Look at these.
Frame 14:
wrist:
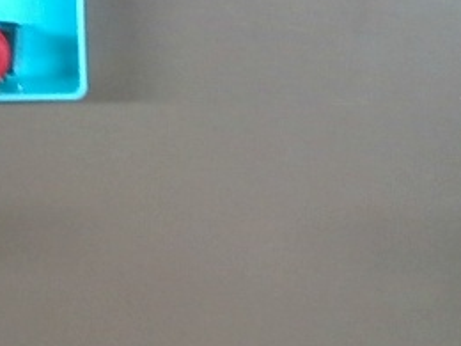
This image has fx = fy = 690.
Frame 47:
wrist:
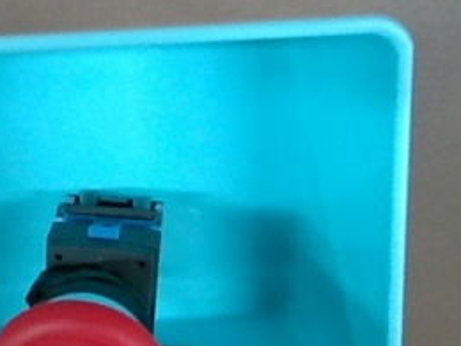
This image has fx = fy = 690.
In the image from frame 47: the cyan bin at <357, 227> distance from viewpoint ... 0.172 metres
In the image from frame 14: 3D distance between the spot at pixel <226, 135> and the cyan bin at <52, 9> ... 0.158 metres
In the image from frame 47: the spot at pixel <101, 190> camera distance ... 0.214 metres
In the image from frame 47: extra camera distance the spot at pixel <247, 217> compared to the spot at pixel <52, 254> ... 0.051 metres
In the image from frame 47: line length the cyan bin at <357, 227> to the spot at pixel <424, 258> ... 0.071 metres
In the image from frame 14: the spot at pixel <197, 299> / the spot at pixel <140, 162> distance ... 0.117 metres
